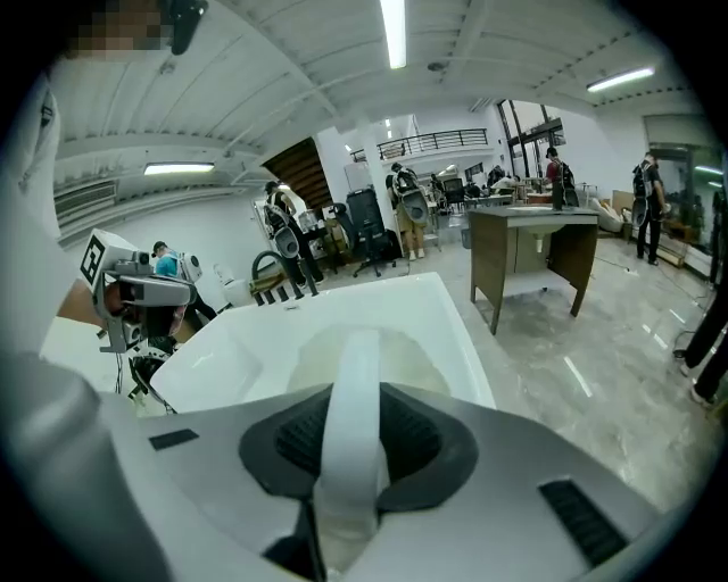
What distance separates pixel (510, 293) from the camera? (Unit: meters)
about 1.2 m
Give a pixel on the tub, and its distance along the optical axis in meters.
(452, 313), 0.4 m
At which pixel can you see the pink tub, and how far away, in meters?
not found
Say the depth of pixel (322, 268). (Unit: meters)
about 3.2 m
